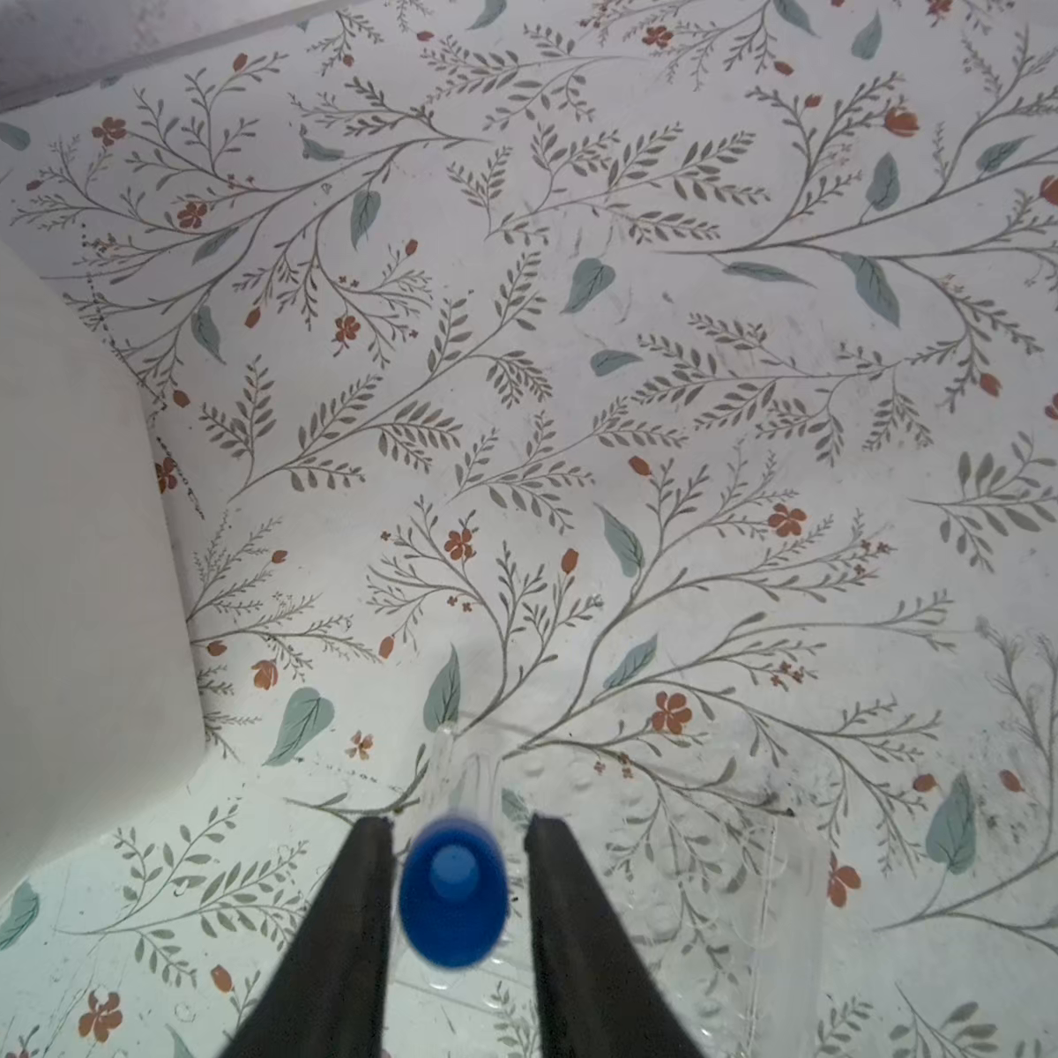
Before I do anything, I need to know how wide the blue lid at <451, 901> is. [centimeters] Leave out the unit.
1.4
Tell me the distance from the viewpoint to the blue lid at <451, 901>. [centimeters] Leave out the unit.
7.8
